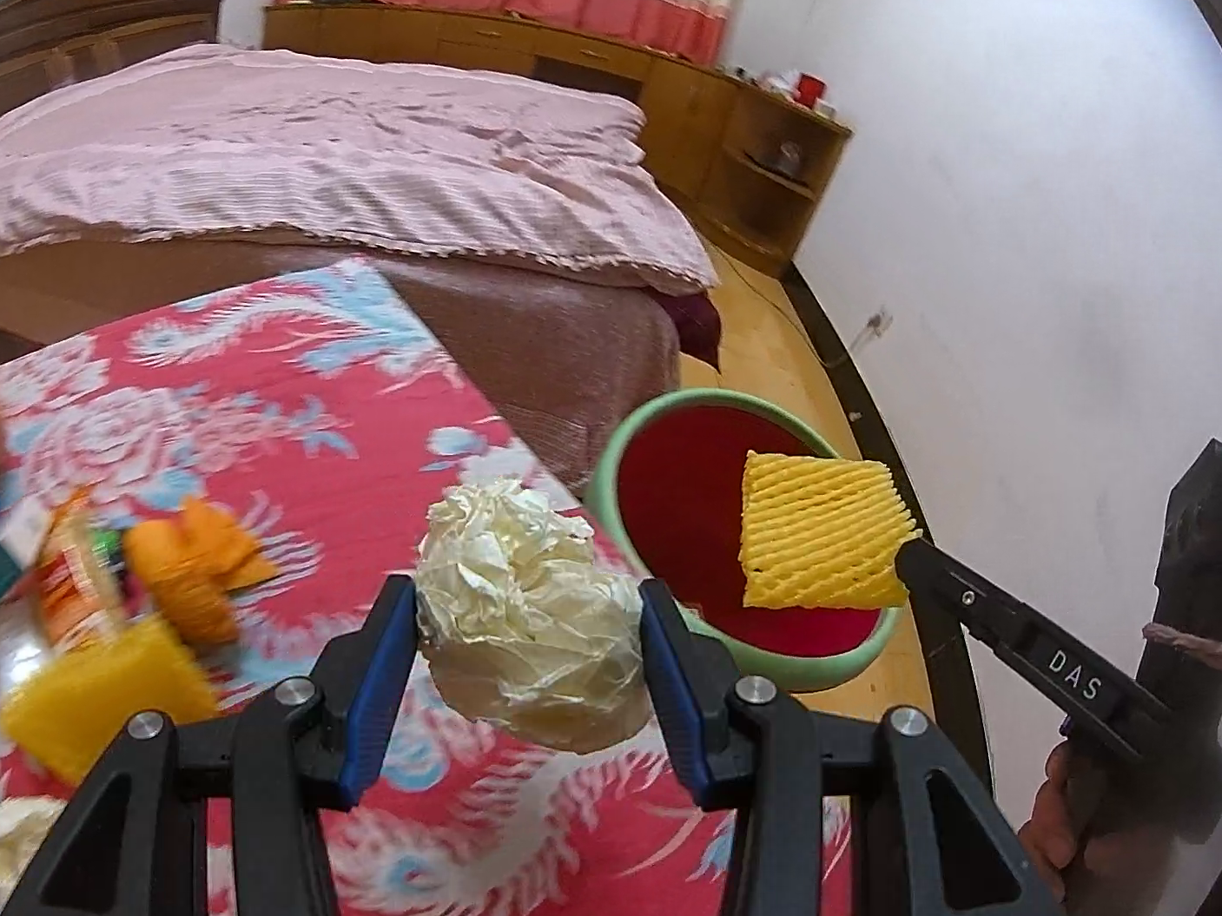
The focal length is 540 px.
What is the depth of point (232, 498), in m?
0.238
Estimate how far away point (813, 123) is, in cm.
180.2
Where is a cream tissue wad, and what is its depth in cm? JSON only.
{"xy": [531, 635], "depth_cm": 10.2}
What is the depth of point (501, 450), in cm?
30.1
